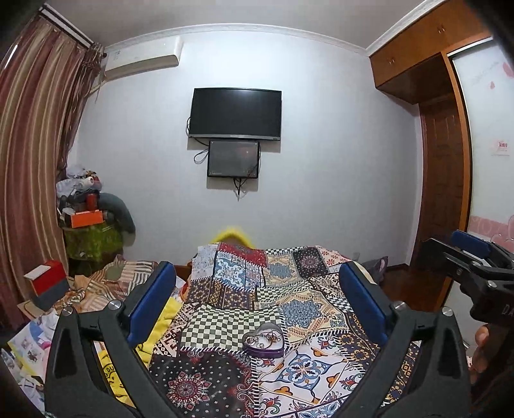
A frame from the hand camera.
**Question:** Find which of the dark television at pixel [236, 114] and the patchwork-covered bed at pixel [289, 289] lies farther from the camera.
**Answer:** The dark television is further.

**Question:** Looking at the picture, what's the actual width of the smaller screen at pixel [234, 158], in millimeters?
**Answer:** Looks like 388 millimeters.

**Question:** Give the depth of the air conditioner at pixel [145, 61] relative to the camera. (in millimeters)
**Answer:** The camera is 1221 millimeters from the air conditioner at pixel [145, 61].

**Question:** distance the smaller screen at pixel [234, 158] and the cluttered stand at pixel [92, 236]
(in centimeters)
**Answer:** 127.2 centimeters or so.

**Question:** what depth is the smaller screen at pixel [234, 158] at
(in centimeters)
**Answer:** Looks like 147.7 centimeters.

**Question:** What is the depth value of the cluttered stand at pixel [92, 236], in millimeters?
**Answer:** The camera is 1073 millimeters from the cluttered stand at pixel [92, 236].

